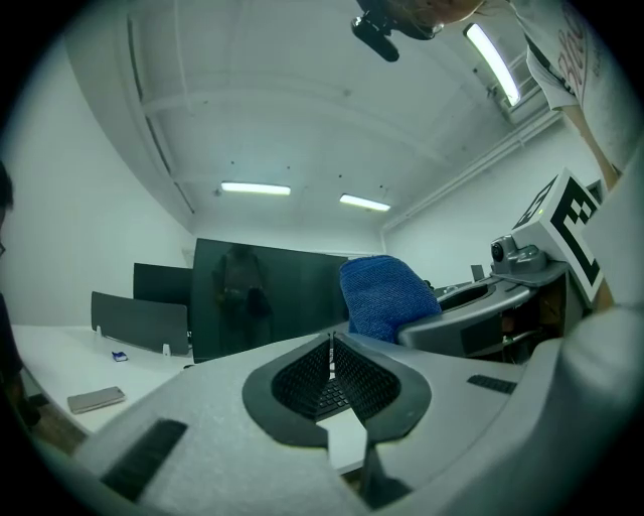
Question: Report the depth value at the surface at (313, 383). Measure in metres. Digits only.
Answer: 0.08

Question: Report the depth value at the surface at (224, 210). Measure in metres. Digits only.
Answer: 3.28

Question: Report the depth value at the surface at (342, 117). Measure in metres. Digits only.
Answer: 1.74

